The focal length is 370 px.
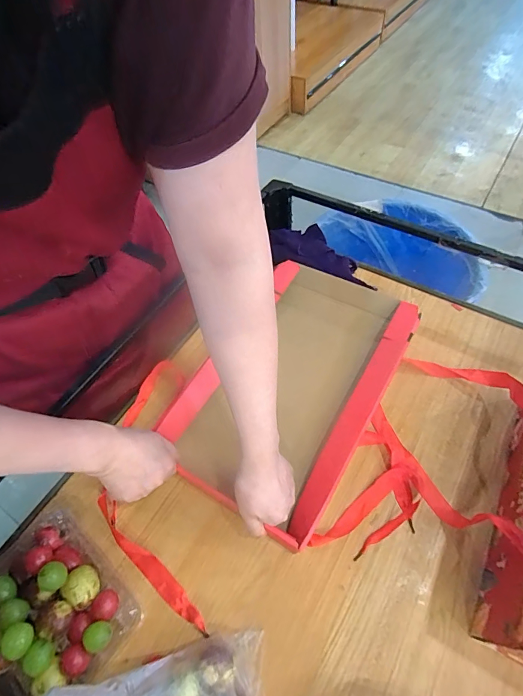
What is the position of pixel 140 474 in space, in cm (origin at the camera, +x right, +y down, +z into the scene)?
(-14.7, 15.4, 44.9)

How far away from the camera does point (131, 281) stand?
429mm

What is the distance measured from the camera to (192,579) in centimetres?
46.0

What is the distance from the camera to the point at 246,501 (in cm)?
42.7

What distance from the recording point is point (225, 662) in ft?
1.279

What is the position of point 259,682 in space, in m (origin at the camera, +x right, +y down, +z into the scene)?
(-0.002, 0.355, 0.392)

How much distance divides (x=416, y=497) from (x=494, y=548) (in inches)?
3.90

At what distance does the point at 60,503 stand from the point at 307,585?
35.4 centimetres

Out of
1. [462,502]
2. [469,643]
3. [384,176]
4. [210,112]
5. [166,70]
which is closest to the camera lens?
[166,70]

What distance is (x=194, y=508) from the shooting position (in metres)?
0.506

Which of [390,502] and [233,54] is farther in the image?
[390,502]

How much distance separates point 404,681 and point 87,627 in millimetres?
351

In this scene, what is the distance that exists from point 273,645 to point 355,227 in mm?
1041

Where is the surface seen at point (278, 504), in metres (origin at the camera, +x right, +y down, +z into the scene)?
(0.020, 0.184, 0.434)

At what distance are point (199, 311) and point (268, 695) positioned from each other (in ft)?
1.362

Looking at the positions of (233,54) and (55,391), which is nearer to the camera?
(233,54)

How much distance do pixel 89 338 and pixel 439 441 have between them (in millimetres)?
502

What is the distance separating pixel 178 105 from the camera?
209 mm

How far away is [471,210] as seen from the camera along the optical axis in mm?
1769

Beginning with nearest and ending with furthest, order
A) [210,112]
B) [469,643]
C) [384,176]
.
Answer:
[210,112] < [469,643] < [384,176]

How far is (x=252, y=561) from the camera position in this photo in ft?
1.534

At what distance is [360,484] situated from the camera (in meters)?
0.513

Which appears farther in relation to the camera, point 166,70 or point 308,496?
point 308,496
